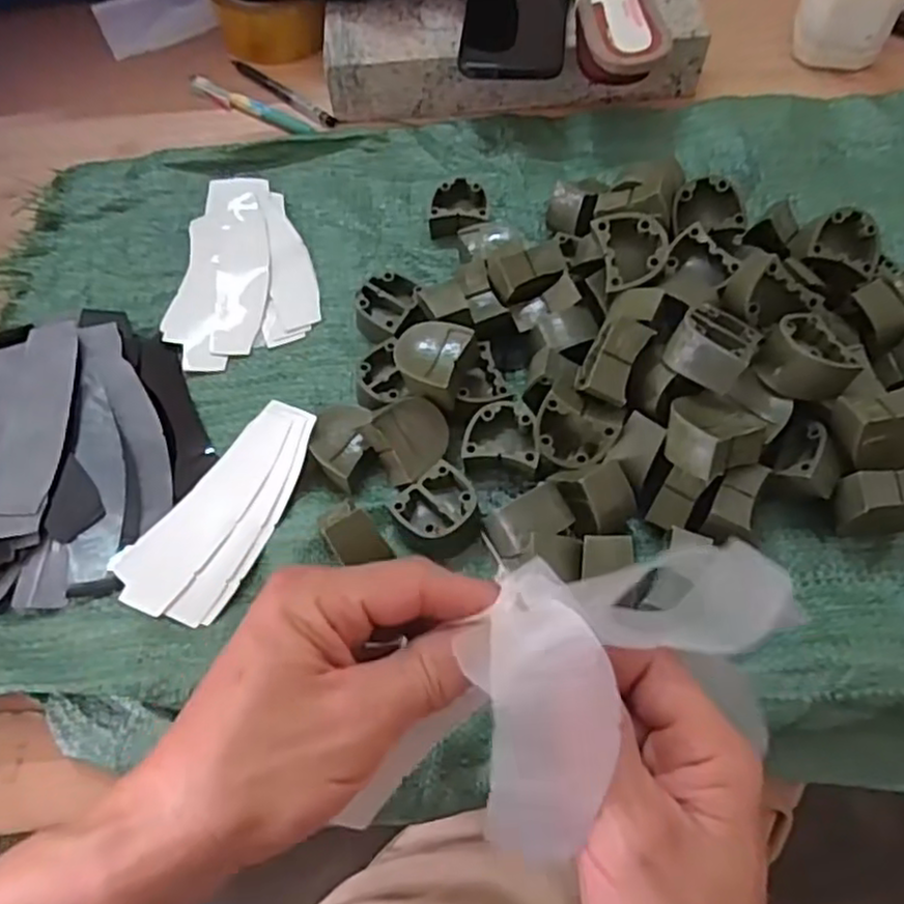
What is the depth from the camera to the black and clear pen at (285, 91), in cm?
61.2
